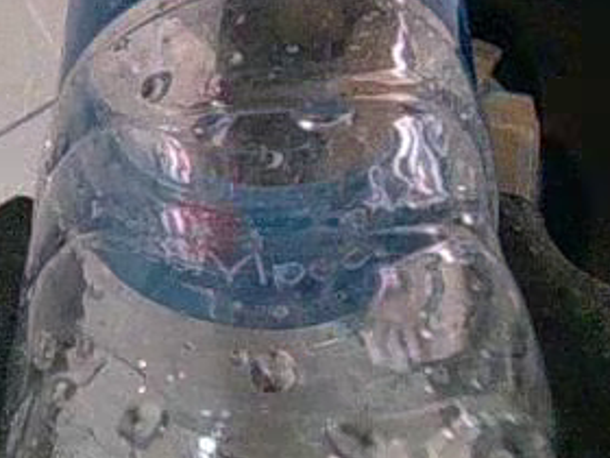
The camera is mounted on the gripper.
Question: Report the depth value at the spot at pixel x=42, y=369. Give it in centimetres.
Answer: 6.7 cm.

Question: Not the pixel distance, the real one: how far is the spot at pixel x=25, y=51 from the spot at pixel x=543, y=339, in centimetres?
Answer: 63.4 cm.

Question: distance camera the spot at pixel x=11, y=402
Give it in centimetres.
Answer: 6.7 cm.

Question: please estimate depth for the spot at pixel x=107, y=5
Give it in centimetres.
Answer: 10.0 cm.

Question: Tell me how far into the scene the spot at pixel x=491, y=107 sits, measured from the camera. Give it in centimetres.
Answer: 63.7 cm.

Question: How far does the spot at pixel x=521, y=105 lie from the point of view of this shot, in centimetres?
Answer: 63.1 cm.

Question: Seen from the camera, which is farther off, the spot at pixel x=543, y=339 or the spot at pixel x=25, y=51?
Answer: The spot at pixel x=25, y=51.

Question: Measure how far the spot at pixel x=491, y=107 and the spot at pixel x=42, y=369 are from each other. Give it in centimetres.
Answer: 59.6 cm.

